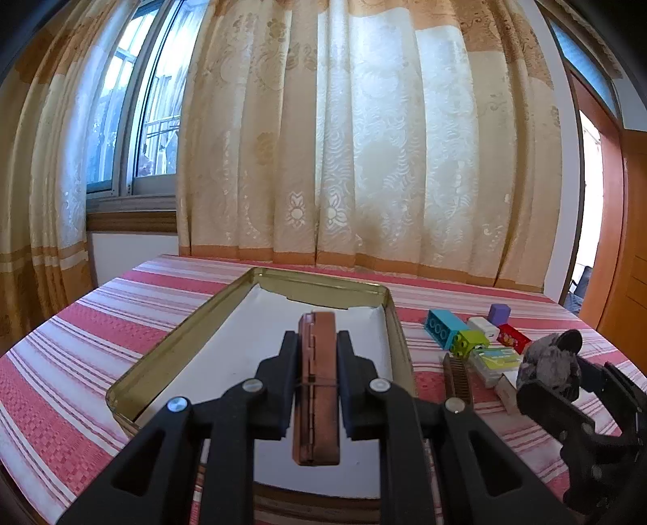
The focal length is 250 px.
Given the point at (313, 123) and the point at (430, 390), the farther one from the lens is the point at (313, 123).
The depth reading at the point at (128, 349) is 0.21 m.
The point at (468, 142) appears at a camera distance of 0.43 m.
